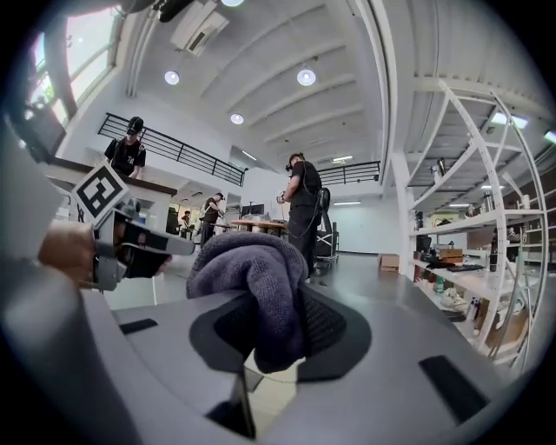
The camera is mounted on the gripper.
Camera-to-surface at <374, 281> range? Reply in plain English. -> 1.55m or so.
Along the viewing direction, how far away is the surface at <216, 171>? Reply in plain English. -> Estimated at 5.15m.
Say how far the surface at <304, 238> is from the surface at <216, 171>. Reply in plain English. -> Close to 5.29m.
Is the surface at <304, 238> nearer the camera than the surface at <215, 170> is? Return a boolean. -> True
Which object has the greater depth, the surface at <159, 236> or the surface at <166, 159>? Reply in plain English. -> the surface at <166, 159>
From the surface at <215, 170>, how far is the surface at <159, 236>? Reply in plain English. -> Approximately 5.98m.
